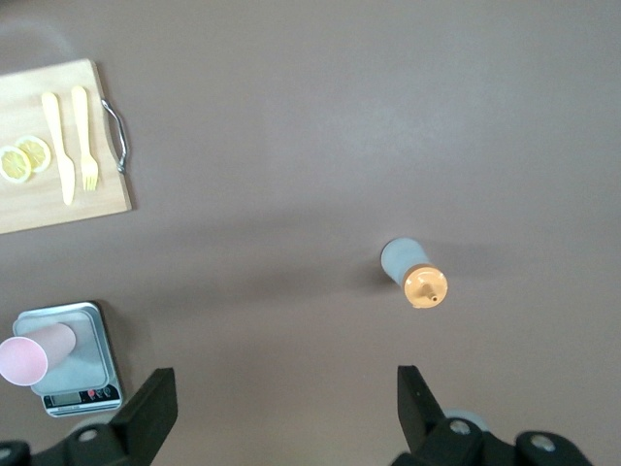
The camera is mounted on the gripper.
depth of the point at (518, 382) (millimetres) ... 641
est. distance the point at (50, 238) to the point at (361, 396) (millimetres) ... 607
the point at (196, 448) depth (from camera) (millimetres) ... 699
sensor-to-point at (70, 253) distance (millimetres) ... 645
the point at (361, 396) depth value (millimetres) ... 662
